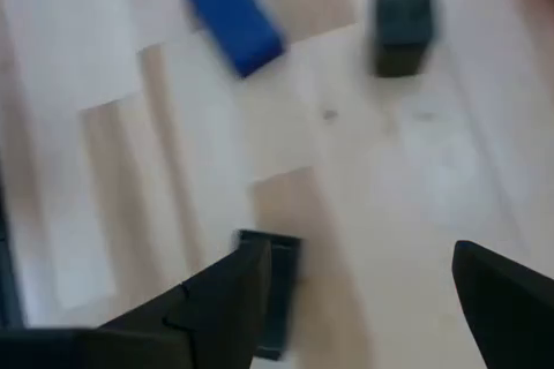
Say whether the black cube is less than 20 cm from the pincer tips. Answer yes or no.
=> Yes
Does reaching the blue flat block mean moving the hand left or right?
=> Left
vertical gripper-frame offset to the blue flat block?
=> 6.9 cm up
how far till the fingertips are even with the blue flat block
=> 12.5 cm
